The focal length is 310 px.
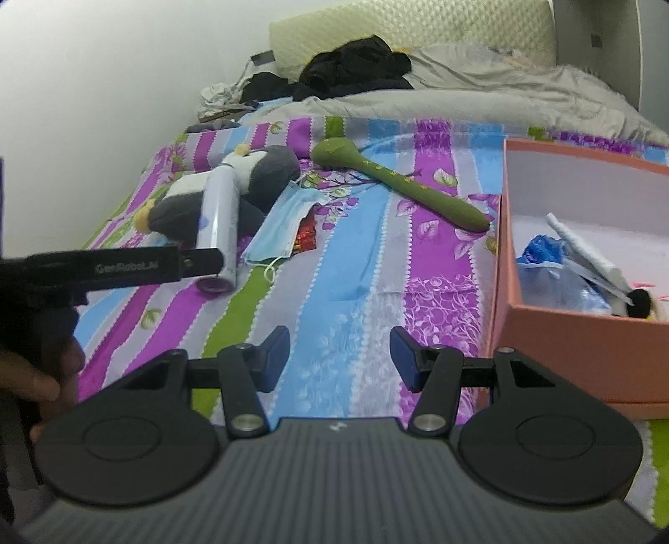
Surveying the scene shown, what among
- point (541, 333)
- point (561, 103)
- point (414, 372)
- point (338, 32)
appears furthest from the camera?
point (338, 32)

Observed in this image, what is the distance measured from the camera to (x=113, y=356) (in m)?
0.327

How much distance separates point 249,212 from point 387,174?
9.62 inches

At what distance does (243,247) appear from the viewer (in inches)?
19.12

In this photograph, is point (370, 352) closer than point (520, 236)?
Yes

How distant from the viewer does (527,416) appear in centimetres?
5.1

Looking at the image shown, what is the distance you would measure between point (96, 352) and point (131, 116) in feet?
4.446

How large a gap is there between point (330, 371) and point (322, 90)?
997mm

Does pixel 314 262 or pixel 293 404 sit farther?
pixel 314 262

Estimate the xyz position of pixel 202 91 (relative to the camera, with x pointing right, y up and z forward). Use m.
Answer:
(-0.886, 1.063, 1.650)

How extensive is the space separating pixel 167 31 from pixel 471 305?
2031 millimetres

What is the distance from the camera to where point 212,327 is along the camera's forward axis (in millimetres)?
343

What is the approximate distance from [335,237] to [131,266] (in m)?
0.319

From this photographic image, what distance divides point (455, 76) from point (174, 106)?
4.910 ft

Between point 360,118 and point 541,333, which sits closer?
point 541,333

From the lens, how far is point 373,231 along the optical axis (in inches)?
17.33

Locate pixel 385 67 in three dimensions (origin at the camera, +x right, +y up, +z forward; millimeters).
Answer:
(160, 672, 946)

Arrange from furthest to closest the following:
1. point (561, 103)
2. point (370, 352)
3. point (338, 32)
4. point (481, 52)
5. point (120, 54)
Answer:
point (338, 32) → point (120, 54) → point (481, 52) → point (561, 103) → point (370, 352)

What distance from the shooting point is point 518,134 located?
1.816ft

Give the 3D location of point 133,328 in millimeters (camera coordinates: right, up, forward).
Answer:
(-302, -105, 373)

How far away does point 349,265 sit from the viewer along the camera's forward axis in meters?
0.391

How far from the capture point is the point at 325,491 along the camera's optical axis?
39 mm

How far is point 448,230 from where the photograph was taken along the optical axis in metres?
0.414
